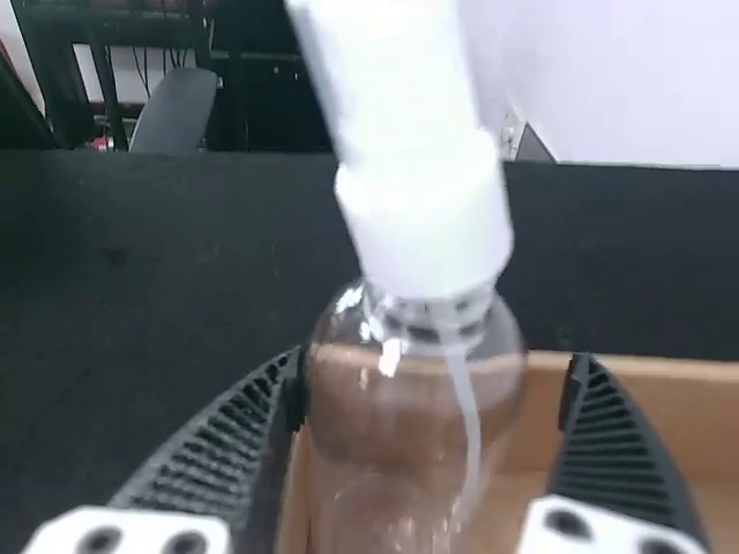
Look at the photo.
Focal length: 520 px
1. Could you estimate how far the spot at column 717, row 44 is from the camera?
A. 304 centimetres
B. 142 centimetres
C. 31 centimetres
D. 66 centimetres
D.
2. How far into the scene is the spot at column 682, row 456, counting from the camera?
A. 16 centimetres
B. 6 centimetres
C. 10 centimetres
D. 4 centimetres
A.
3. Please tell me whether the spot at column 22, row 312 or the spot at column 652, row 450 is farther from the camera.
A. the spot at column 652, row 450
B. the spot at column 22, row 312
B.
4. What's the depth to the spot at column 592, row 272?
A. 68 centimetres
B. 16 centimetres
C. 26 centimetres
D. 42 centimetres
C.
